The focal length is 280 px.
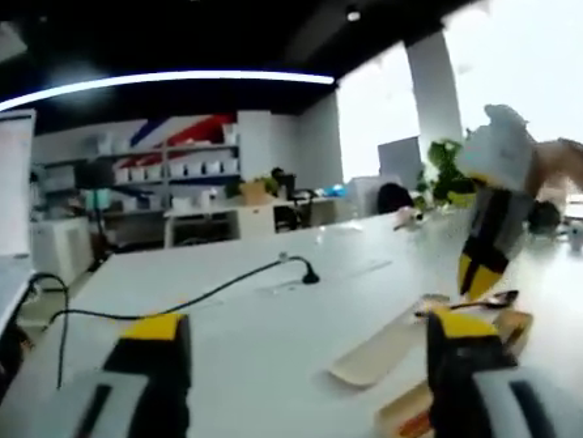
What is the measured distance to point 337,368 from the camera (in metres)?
0.268

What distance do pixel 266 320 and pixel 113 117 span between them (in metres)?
5.454

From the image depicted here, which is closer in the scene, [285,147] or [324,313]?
[324,313]

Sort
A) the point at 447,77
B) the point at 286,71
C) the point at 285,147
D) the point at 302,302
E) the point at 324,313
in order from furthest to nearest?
the point at 285,147 → the point at 286,71 → the point at 447,77 → the point at 302,302 → the point at 324,313

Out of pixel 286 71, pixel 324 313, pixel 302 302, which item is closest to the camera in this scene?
pixel 324 313

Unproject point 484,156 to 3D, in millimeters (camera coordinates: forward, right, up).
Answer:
(190, 167, 51)

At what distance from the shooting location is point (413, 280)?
1.582 feet

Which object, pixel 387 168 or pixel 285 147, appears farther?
pixel 285 147

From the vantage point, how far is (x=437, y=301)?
0.378 metres

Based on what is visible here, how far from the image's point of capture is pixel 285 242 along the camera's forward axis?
37.25 inches

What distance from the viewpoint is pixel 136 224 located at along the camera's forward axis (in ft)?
14.526

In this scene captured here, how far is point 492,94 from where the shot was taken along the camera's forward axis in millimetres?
1799

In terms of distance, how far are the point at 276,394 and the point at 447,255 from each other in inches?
21.06

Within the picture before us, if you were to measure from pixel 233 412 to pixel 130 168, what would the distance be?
5094 millimetres

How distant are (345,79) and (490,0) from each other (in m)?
2.676

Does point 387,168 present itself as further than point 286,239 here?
Yes

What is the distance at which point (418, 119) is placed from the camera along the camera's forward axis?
262.6 centimetres

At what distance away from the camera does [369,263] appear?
2.076 ft

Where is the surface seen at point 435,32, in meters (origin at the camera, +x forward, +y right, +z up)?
(2.105, 1.527, 1.977)

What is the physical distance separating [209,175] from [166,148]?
951mm

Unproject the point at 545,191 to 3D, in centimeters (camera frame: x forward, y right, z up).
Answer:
(18.3, 25.3, 2.0)

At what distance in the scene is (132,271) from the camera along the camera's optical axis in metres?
0.673

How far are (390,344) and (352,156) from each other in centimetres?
397.7
